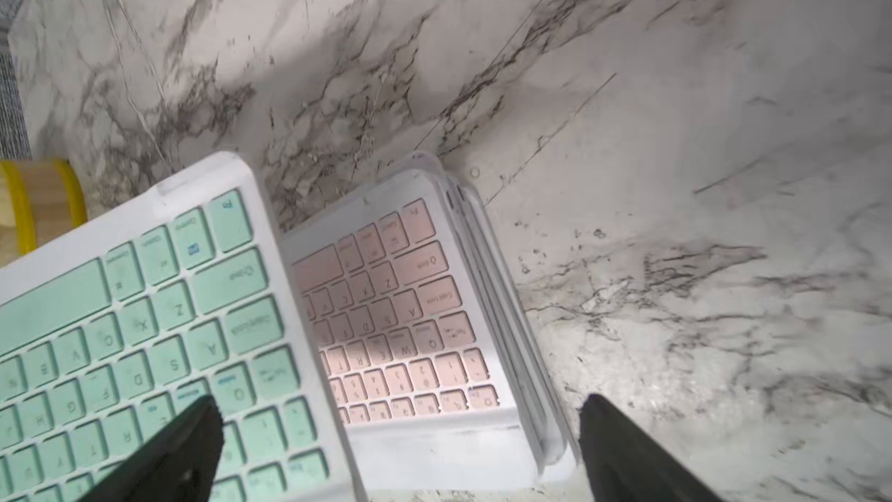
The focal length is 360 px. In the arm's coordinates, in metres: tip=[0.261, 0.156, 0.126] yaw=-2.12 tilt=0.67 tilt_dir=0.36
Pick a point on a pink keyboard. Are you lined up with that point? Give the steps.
Pink keyboard: at (403, 361)
Where the gripper would land if lowered vertically: (518, 309)
Gap right in the image ≈ -0.054 m
Gap up in the image ≈ -0.030 m
Image right, in the arm's axes = (cos(yaw), sin(yaw)) = (cos(-2.12), sin(-2.12)) = (-0.522, -0.853)
Image up, in the arm's axes = (-sin(yaw), cos(yaw)) = (0.853, -0.522)
Move = gap right × image right + gap up × image up = -0.054 × (-0.522, -0.853) + (-0.030) × (0.853, -0.522) = (0.003, 0.062) m
New position = tip + move = (0.261, 0.156) + (0.003, 0.062) = (0.264, 0.218) m
Length of the move = √(0.003² + 0.062²) = 0.062 m
Lined up (within 0.02 m)? 0.062 ≥ 0.02, so no
